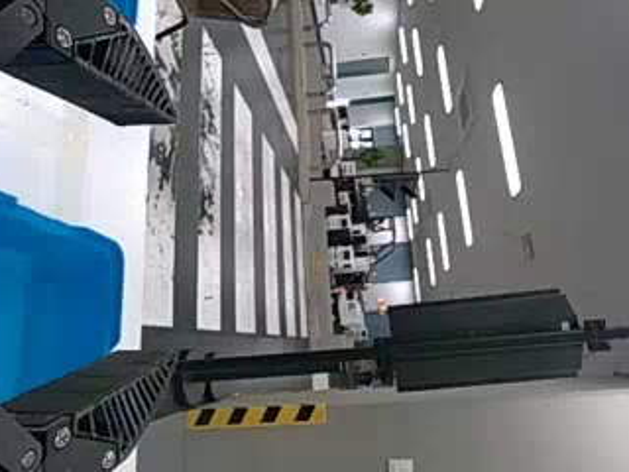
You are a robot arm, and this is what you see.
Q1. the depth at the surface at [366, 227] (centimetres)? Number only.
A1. 752.8

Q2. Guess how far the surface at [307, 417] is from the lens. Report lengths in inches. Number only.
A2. 89.7

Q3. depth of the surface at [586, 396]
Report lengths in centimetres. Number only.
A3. 206.4

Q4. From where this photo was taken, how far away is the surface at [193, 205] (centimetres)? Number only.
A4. 279.4

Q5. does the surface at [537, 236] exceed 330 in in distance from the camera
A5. no

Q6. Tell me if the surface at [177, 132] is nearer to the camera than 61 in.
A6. no

